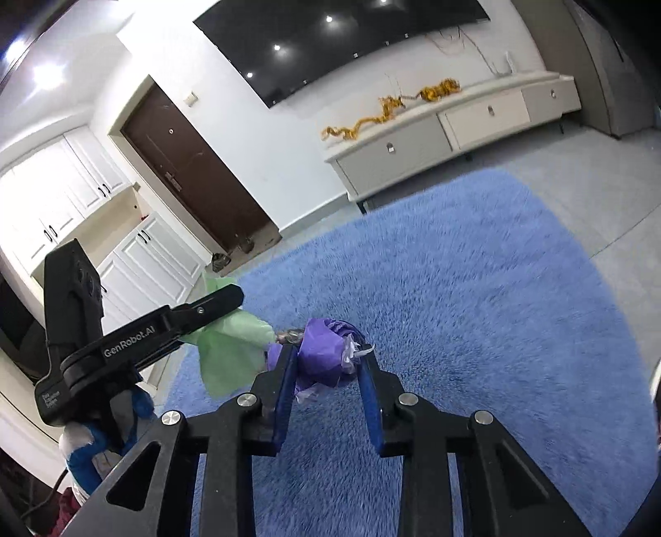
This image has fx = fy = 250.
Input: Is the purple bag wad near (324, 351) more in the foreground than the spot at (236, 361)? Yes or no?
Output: Yes
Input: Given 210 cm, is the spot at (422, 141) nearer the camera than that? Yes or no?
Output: Yes
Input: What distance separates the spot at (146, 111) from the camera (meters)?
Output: 1.510 m
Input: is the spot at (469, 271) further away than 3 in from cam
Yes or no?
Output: Yes
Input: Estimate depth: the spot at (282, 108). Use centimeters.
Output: 121.0 cm
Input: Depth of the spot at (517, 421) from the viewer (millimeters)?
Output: 105 mm
